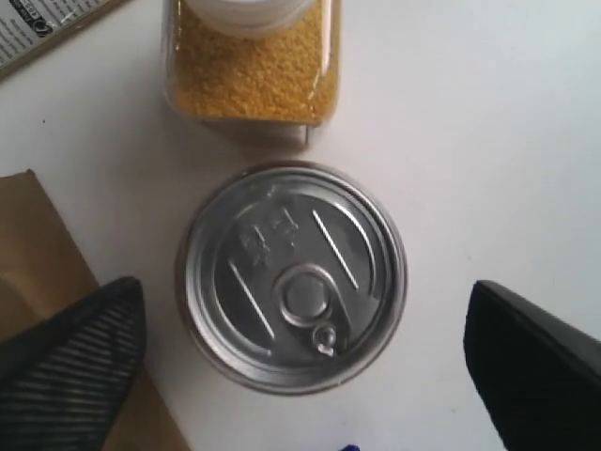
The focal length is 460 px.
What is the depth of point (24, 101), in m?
0.262
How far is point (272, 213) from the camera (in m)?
0.146
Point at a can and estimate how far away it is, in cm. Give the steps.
Location: (291, 272)
Edges: (209, 198), (372, 361)
Apparent size = sqrt((372 - 209)**2 + (361 - 198)**2) = 231 px
Real size ~ 7.4 cm
Depth = focal length * real size / apparent size = 460 * 7.4 / 231 = 14.7 cm
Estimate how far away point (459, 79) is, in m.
0.264
